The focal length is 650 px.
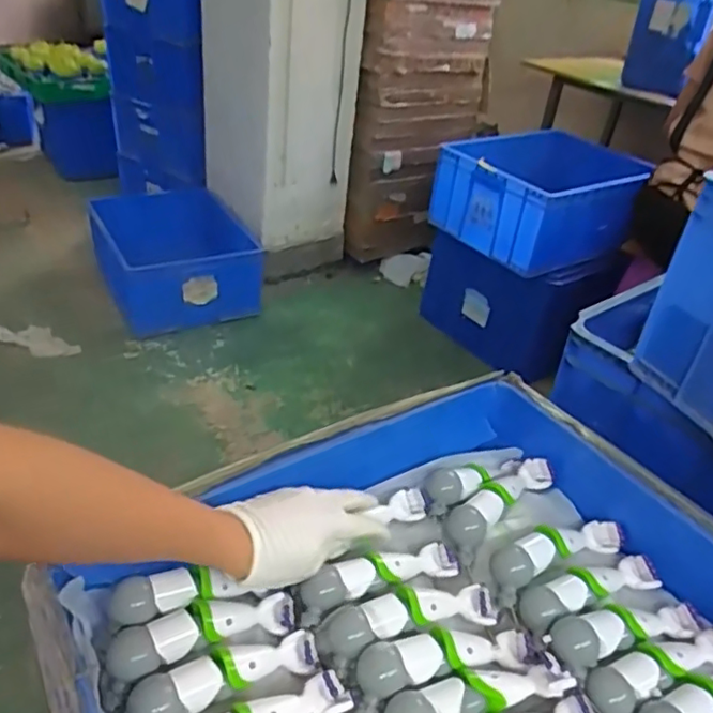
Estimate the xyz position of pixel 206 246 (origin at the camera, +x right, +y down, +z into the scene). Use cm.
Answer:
(-43.6, -31.8, 187.2)

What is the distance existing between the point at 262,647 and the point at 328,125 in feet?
6.039

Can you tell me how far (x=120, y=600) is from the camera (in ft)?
1.539

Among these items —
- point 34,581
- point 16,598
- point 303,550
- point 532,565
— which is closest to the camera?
point 34,581

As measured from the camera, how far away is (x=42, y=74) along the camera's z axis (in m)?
2.500

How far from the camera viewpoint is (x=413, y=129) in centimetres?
221.0

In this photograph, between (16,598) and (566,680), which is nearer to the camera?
(566,680)

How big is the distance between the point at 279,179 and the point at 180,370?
69.6 cm

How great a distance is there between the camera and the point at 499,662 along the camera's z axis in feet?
1.600

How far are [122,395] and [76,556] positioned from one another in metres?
1.409

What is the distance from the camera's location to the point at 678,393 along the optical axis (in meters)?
0.683

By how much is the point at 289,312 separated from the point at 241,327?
166 mm

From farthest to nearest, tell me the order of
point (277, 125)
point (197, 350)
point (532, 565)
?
point (277, 125)
point (197, 350)
point (532, 565)

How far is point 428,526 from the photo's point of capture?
1.953ft

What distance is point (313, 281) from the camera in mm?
2235

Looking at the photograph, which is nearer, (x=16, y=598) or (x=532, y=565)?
(x=532, y=565)

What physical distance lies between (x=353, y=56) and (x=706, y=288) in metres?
1.597

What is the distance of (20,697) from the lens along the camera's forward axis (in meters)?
1.033

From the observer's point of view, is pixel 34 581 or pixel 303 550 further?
pixel 303 550

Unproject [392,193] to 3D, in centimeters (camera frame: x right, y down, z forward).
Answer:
(12.4, -56.4, 223.1)

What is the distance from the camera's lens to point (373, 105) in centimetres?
205.9

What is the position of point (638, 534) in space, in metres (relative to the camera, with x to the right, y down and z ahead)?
(0.270, 0.170, 0.617)

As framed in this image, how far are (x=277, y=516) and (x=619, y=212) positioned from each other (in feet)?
5.116
